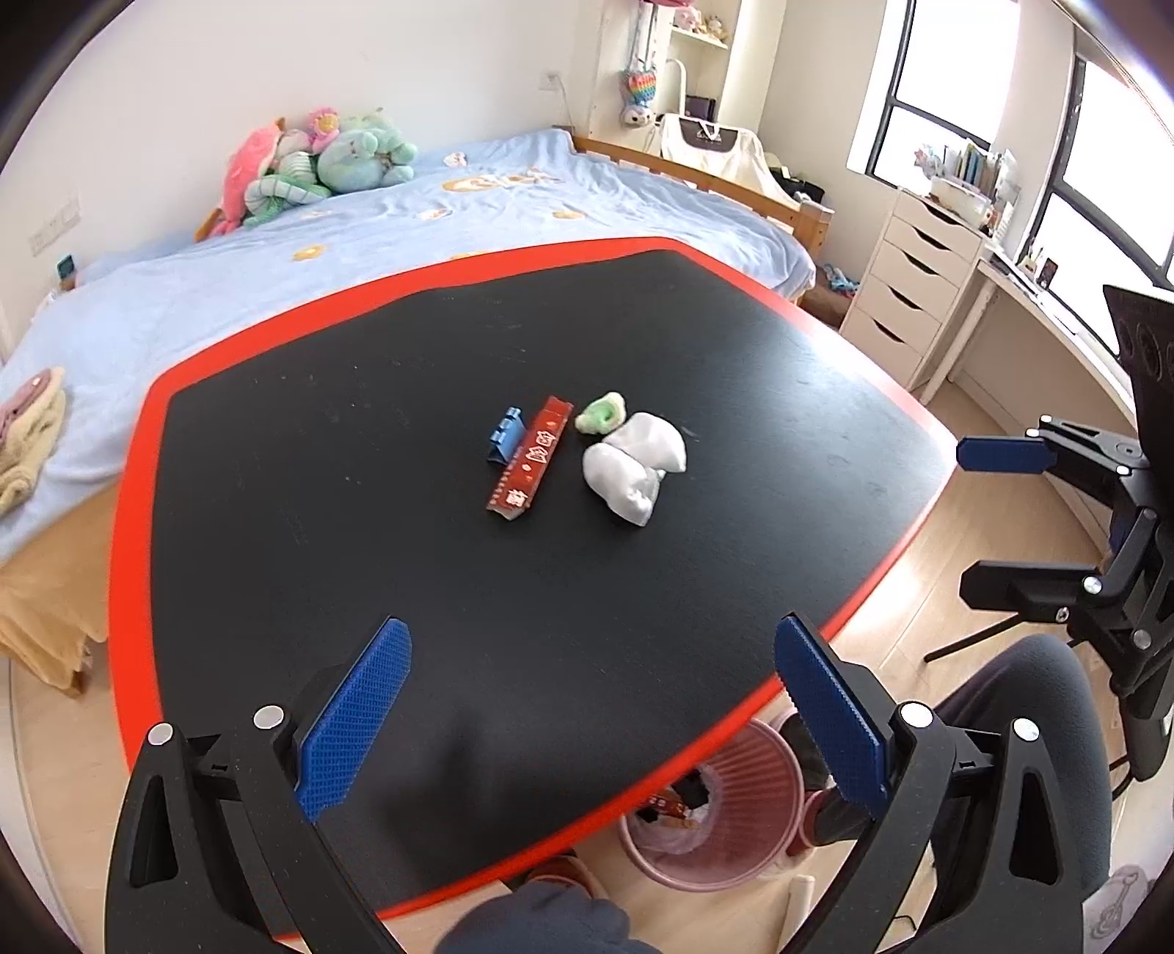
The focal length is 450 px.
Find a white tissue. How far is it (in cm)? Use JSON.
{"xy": [646, 439], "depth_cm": 24.9}
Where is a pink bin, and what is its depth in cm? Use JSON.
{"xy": [760, 809], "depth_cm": 43.4}
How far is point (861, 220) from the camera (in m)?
1.57
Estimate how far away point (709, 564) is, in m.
0.25
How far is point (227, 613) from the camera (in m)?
0.19
